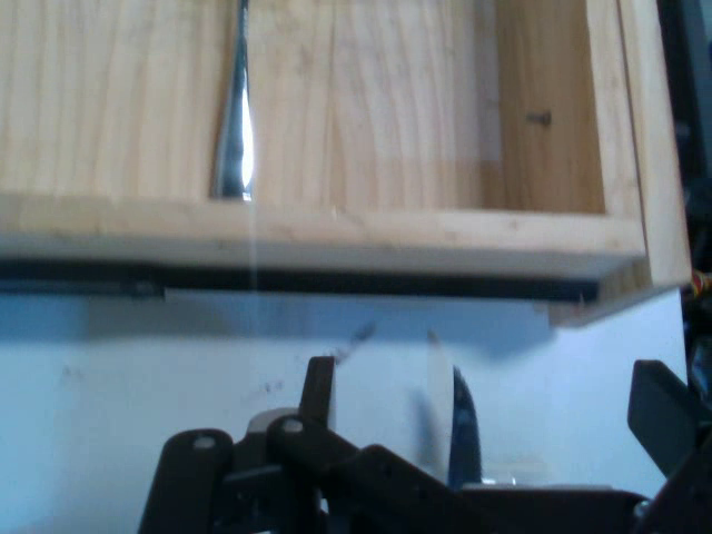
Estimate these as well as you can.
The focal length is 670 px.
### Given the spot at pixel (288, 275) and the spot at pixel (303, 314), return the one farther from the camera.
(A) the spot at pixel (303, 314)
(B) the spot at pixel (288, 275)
(A) the spot at pixel (303, 314)

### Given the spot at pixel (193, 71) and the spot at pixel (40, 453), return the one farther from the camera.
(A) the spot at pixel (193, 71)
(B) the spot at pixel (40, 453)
(A) the spot at pixel (193, 71)

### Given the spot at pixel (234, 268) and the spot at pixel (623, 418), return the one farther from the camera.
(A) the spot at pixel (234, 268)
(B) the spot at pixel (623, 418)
(B) the spot at pixel (623, 418)

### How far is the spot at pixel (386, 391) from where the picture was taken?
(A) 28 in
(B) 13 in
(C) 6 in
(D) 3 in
(B) 13 in

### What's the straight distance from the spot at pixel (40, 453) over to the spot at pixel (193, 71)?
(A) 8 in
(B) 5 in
(A) 8 in

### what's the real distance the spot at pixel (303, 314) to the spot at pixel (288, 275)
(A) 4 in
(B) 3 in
(B) 3 in

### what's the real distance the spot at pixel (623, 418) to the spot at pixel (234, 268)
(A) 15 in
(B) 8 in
(B) 8 in

